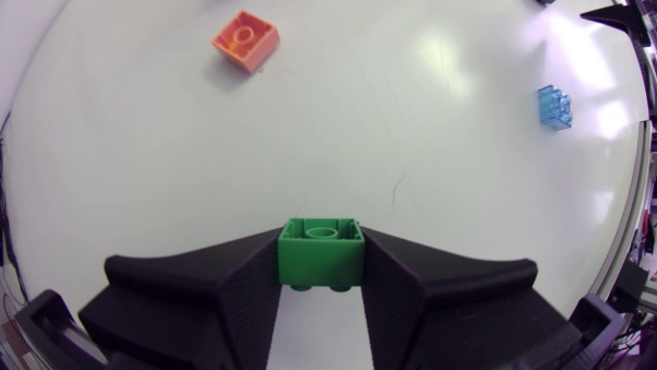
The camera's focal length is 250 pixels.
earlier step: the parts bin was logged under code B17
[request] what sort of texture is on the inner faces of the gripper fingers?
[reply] fine parallel ridges
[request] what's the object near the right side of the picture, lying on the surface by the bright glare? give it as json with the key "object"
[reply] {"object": "translucent blue toy brick"}
[request] Tell me which of the green brick at pixel (322, 249) and the point at (294, 45) is more distant from the lens.
[reply] the point at (294, 45)
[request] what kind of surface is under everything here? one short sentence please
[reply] it's a smooth, shiny white tabletop.
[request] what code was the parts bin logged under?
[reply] B17
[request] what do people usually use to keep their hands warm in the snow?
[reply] gloves or mittens
